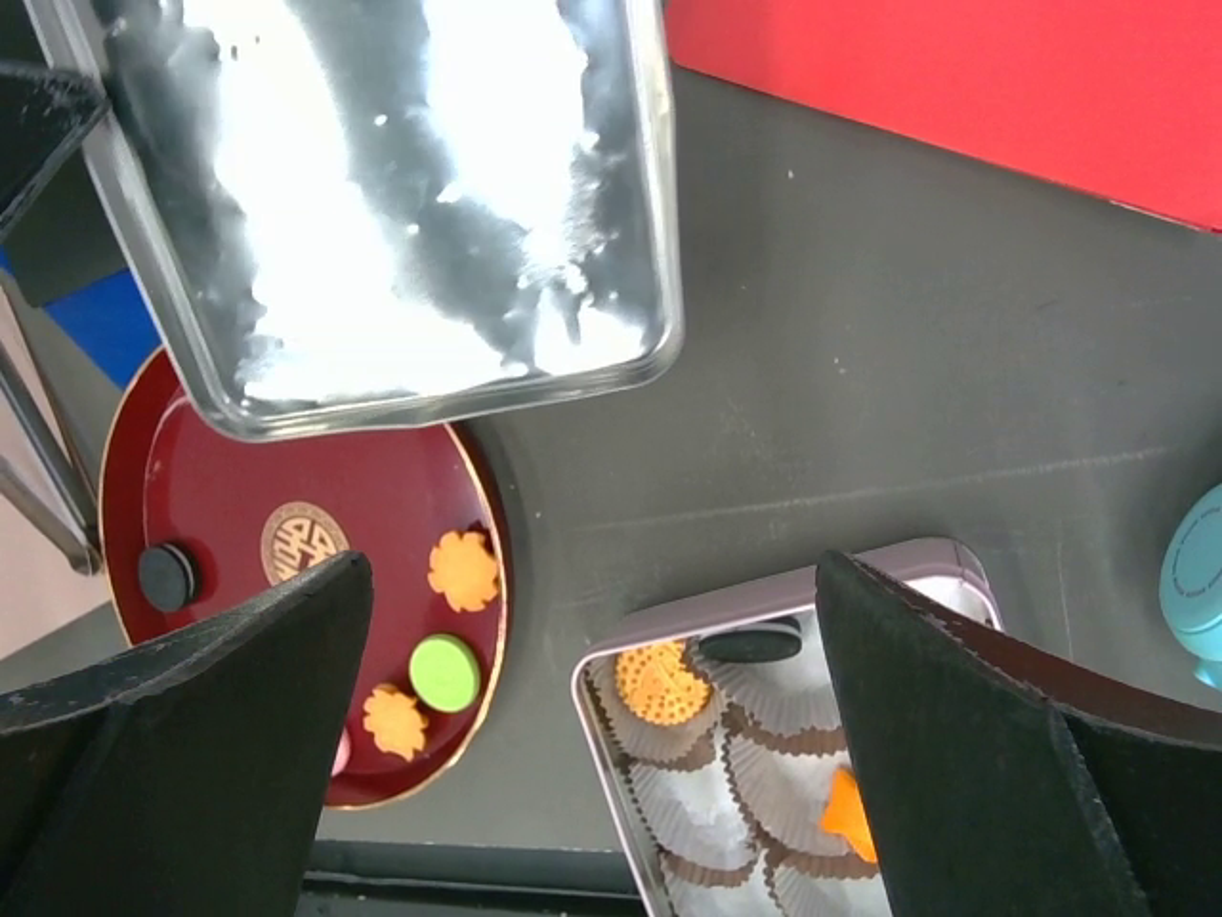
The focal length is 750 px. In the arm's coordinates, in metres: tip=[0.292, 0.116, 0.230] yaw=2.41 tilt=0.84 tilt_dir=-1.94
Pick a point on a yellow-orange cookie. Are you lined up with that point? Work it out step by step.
Yellow-orange cookie: pixel (659, 688)
Where the gripper would land if lowered straight down: (772, 464)
Gap right in the picture ≈ -0.050 m
Gap up in the picture ≈ -0.111 m
Picture right, in the arm's axes = (cos(yaw), sin(yaw)) = (cos(2.41), sin(2.41)) = (-0.744, 0.668)
Picture up, in the arm's axes = (-sin(yaw), cos(yaw)) = (-0.668, -0.744)
Move = gap right * picture right + gap up * picture up = -0.050 * (-0.744, 0.668) + (-0.111) * (-0.668, -0.744) = (0.111, 0.049) m
New position = tip + move = (0.292, 0.116) + (0.111, 0.049) = (0.403, 0.165) m
Distance to move = sqrt(0.111^2 + 0.049^2) = 0.121 m
Lined up (within 0.02 m)? 0.121 >= 0.02, so no
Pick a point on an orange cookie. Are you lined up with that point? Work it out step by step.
Orange cookie: pixel (396, 726)
Where the gripper would land if lowered straight down: (772, 464)
Gap right in the picture ≈ -0.211 m
Gap up in the picture ≈ -0.161 m
Picture right, in the arm's axes = (cos(yaw), sin(yaw)) = (cos(2.41), sin(2.41)) = (-0.744, 0.668)
Picture up, in the arm's axes = (-sin(yaw), cos(yaw)) = (-0.668, -0.744)
Move = gap right * picture right + gap up * picture up = -0.211 * (-0.744, 0.668) + (-0.161) * (-0.668, -0.744) = (0.265, -0.021) m
New position = tip + move = (0.292, 0.116) + (0.265, -0.021) = (0.557, 0.095) m
Distance to move = sqrt(0.265^2 + (-0.021)^2) = 0.266 m
Lined up (within 0.02 m)? 0.266 >= 0.02, so no
